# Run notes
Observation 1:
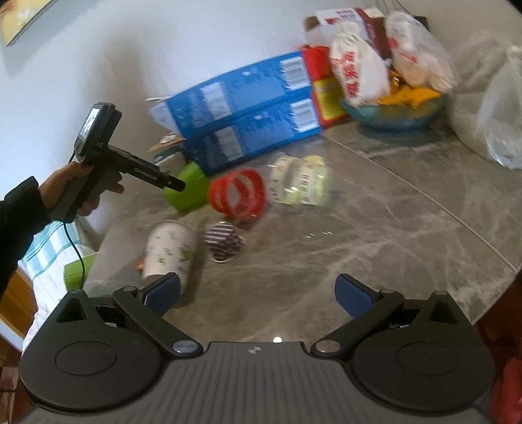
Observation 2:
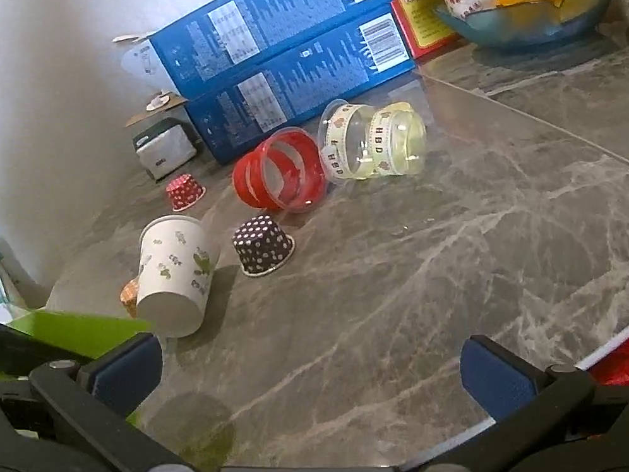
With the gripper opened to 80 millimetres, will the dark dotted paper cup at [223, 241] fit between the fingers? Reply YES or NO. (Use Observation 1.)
YES
